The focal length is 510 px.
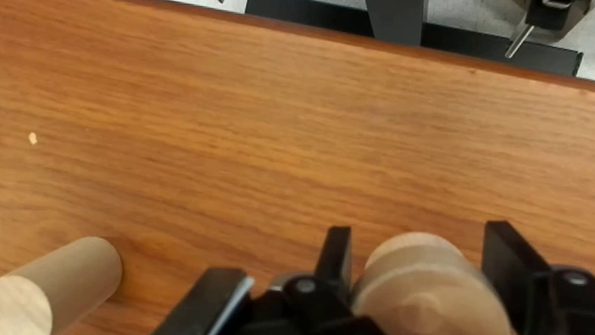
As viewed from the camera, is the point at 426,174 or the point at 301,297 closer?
the point at 301,297

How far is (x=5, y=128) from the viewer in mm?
277

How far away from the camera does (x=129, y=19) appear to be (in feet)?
0.867

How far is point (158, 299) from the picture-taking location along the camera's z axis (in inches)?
10.09

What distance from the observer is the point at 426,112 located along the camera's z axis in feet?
0.757

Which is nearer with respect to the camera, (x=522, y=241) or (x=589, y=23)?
(x=522, y=241)

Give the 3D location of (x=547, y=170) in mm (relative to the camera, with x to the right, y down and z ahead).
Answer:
(110, 1, 218)

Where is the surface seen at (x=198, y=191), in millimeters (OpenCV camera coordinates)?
(-48, 12, 254)

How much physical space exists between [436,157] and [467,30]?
84.3 centimetres

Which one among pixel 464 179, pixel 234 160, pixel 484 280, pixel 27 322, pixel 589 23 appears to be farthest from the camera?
pixel 589 23

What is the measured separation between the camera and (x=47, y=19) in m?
0.274

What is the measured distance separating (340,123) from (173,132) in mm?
82

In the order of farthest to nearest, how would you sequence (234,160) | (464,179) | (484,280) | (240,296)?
(234,160) > (464,179) > (484,280) > (240,296)

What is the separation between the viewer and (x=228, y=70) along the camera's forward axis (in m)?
0.252

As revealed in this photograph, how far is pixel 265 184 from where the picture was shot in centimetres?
24.7

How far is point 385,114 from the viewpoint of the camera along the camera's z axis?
235mm

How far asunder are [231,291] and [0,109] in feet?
0.728

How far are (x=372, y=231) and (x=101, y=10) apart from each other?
0.173 meters

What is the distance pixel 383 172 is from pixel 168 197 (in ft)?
0.348

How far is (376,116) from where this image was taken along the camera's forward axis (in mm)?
236

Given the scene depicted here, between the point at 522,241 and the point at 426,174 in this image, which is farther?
the point at 426,174

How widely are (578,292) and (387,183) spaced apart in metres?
0.123

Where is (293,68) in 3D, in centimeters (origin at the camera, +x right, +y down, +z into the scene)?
(-0.1, -4.7, 24.5)
